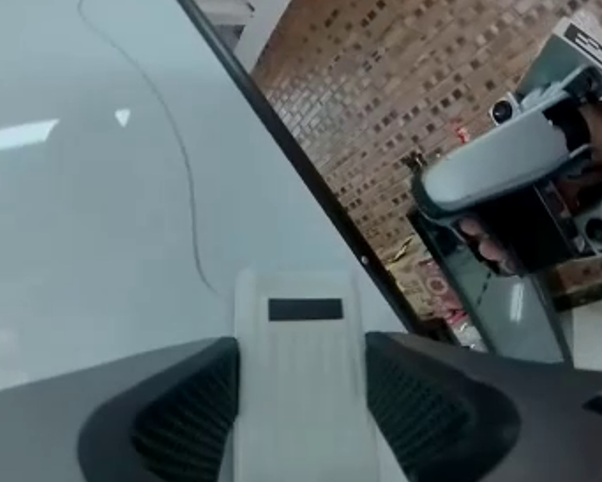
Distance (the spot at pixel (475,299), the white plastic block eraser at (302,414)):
138.2 cm.
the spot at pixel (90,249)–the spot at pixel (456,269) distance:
134.6 cm.
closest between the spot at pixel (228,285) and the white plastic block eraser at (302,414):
The white plastic block eraser at (302,414).
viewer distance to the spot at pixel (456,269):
116.2 cm.
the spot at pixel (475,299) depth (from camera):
116.5 cm.
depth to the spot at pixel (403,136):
146.5 cm.
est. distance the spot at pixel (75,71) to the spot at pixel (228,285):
19.0 cm.
